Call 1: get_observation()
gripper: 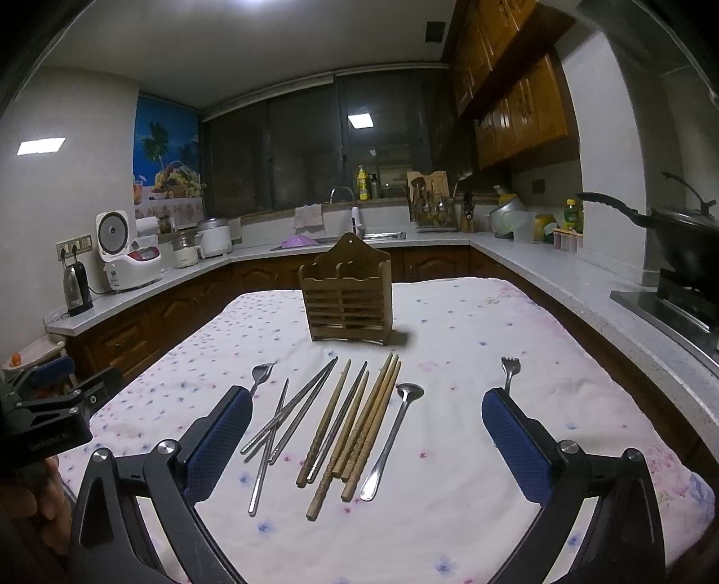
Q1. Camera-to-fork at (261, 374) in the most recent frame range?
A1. Close to 0.390 m.

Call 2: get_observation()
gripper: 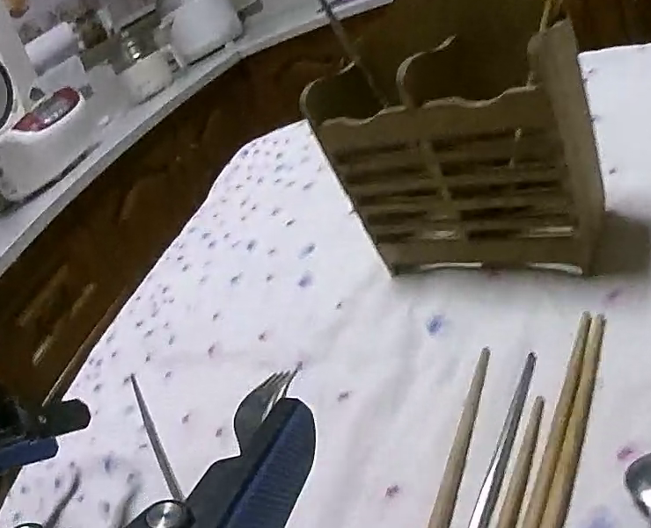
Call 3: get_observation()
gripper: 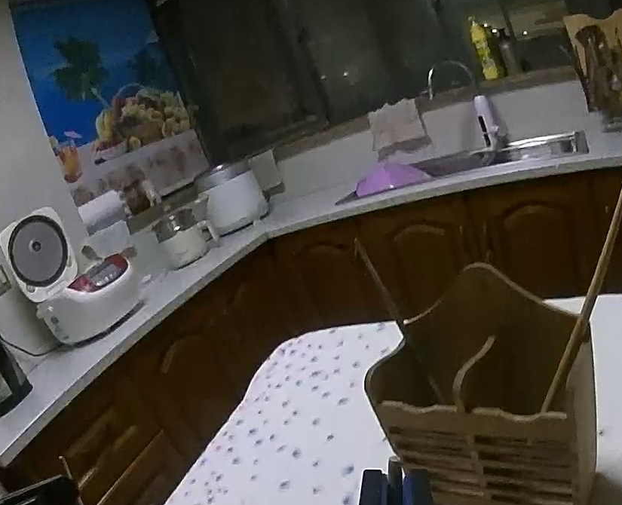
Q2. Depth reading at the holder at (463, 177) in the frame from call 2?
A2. 0.281 m or so.

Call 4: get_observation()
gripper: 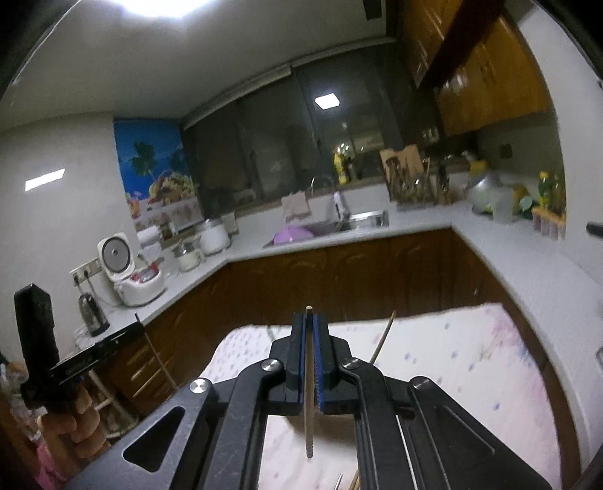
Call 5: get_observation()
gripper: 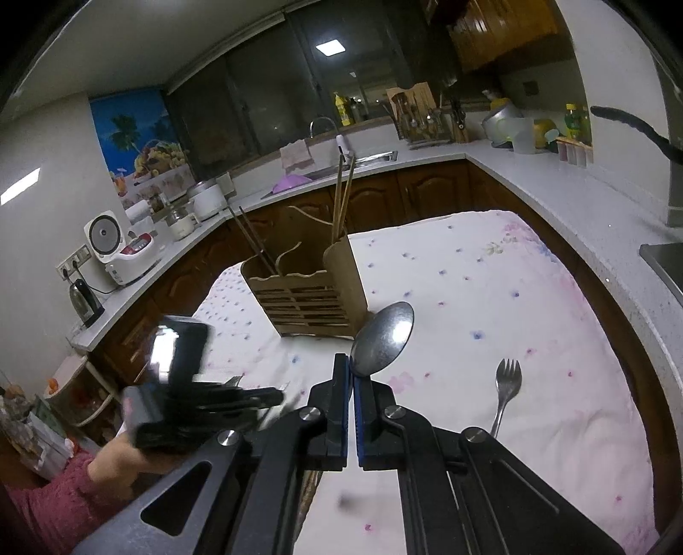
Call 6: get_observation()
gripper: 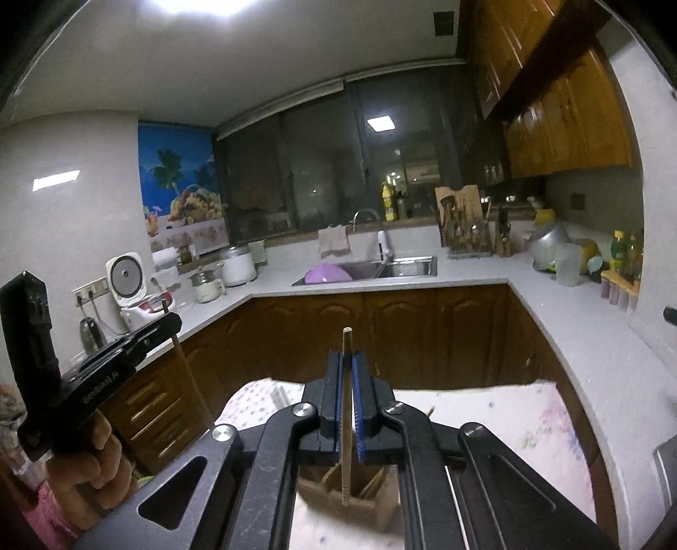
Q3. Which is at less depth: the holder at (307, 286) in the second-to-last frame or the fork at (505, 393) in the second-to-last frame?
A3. Closer: the fork

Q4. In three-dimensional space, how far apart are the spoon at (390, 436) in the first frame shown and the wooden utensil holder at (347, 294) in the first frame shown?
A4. Looks like 0.251 m.

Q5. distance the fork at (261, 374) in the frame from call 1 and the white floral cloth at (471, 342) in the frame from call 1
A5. 0.340 m

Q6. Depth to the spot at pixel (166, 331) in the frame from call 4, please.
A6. I'd say 1.017 m.

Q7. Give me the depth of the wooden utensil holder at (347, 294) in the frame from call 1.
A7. Its depth is about 0.455 m.

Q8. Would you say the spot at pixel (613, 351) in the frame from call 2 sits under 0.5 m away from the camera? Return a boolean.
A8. True

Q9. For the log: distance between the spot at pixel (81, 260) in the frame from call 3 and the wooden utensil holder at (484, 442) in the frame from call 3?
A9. I'd say 1.672 m.

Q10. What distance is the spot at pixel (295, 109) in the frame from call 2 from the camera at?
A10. Close to 1.586 m.

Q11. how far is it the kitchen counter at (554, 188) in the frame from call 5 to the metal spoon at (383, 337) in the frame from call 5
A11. I get 0.666 m.

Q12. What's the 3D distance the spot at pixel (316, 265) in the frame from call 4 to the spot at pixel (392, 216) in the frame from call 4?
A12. Around 0.588 m, point to point.

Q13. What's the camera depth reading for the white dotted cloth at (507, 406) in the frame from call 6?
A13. About 0.422 m.

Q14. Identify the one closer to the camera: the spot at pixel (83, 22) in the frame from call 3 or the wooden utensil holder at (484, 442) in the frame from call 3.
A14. The wooden utensil holder at (484, 442) in the frame from call 3 is closest.

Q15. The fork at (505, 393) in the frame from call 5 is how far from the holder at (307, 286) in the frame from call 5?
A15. They're about 0.264 m apart.

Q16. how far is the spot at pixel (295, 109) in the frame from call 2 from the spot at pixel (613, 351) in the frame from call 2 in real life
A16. 1.465 m or so.

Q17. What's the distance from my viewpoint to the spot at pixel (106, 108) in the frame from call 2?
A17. Looks like 1.718 m.

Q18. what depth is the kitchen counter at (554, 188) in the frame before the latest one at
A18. Depth: 0.458 m.

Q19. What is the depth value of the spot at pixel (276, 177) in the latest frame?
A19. Its depth is about 2.023 m.

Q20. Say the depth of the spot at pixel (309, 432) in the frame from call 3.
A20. Depth: 0.504 m.

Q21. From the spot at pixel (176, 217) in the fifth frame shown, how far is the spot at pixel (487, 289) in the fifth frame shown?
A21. Looks like 1.713 m.

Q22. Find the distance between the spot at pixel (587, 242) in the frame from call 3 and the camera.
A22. 1.115 m, roughly.

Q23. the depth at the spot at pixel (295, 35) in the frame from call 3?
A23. It's 2.063 m away.

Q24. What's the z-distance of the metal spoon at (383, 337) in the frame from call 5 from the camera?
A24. 0.111 m.

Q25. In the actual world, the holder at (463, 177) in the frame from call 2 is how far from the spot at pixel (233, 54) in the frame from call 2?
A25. I get 1.407 m.

